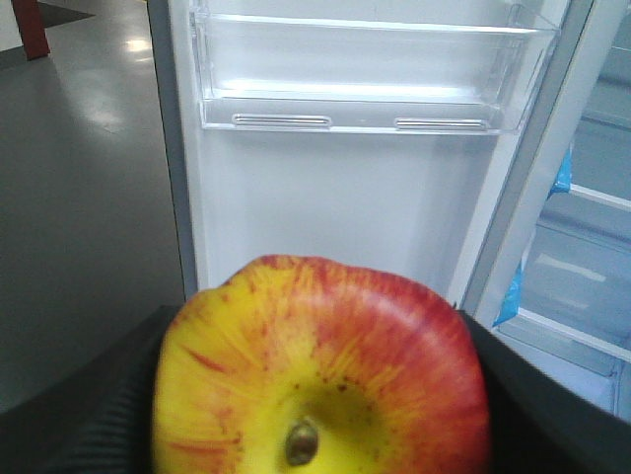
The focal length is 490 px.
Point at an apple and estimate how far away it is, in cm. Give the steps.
Position in the image: (310, 365)
Endpoints: (159, 364), (478, 364)
Size in the image = 478 - 159 = 319 px
True size: about 5.7 cm
Depth = focal length * true size / size in the image = 490 * 5.7 / 319 = 8.8 cm
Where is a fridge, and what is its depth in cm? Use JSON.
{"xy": [439, 143], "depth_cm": 50.8}
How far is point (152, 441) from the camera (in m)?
0.09
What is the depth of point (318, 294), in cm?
9.0
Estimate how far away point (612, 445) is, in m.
0.07
